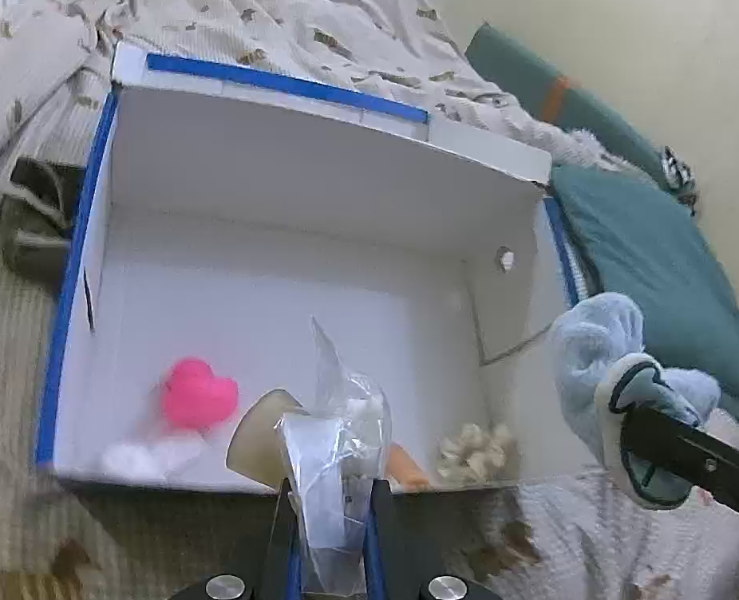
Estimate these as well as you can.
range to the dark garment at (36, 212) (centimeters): 35
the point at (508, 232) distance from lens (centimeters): 43
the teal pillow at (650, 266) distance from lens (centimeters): 71
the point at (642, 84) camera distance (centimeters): 115
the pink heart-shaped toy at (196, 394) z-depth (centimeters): 28
